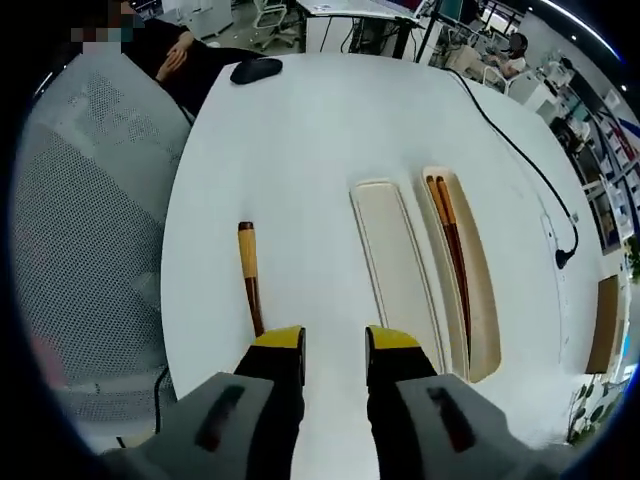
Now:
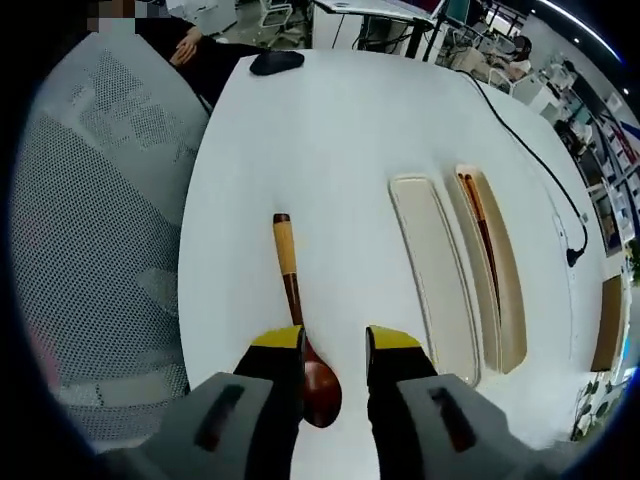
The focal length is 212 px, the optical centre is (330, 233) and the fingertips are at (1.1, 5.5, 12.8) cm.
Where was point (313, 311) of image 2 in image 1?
[272, 313]
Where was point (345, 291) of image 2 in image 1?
[302, 294]
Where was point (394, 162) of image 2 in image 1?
[359, 167]
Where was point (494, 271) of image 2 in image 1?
[463, 275]
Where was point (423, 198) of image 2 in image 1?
[386, 203]
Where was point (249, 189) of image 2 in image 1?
[221, 198]
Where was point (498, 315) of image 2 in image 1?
[464, 322]
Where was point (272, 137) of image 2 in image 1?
[245, 147]
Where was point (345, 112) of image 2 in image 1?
[317, 119]
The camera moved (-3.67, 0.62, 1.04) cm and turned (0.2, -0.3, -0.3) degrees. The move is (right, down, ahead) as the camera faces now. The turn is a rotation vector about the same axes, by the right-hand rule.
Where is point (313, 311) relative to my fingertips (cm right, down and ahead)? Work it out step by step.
Same point in image 1: (272, 313)
Lens distortion: too large to triangulate
Estimated depth ≈ 16.3 cm
Right of the camera ≈ -1.4 cm
Down from the camera ≈ 6.3 cm
Offset = (right, down, depth) - fingertips = (-1.4, 6.3, 16.3) - (1.1, 5.5, 12.8) = (-2.5, 0.8, 3.5) cm
Is that point where the fingertips would close? no
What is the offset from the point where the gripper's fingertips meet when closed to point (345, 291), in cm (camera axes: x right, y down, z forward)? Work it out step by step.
Same point in image 1: (302, 294)
Lens distortion: small
With the camera's turn undone = (302, 294) rotated by (-0.2, 0.3, 0.3) degrees = (303, 295)
Parallax in x = 303 - 345 = -42 px
Pixels from centre = 303 - 330 = -27 px
Depth = (focal length * move right - pixels from centre * move ahead) / parallax = (212 * (-3.67) - (-27) * 1.04) / (-42) = (-778.04 - (-28.08)) / (-42) = -749.96 / (-42) = 17.9 cm
Right of the camera = (x - centre x) * depth / focal length = (345 - 330) * 17.9 / 212 = 1.3 cm
Down from the camera = (y - centre y) * depth / focal length = (291 - 233) * 17.9 / 212 = 4.9 cm
Offset = (right, down, depth) - fingertips = (1.3, 4.9, 17.9) - (1.1, 5.5, 12.8) = (0.2, -0.6, 5.1) cm
Is that point where the fingertips would close? no
